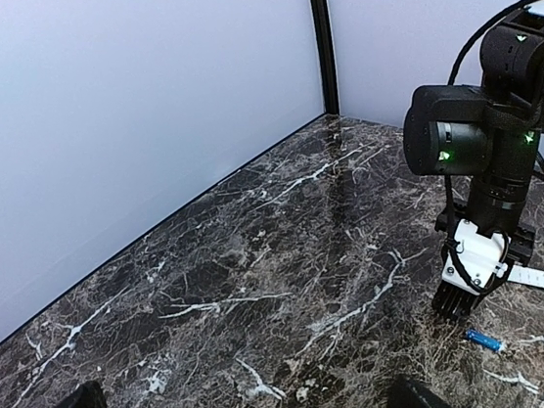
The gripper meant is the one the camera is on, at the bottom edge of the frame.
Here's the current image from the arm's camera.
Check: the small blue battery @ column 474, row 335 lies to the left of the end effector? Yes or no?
no
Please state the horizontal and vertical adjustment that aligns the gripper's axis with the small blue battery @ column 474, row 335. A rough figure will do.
right: 24 centimeters and down: 14 centimeters
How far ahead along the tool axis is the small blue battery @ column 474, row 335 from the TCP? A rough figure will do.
15 centimeters
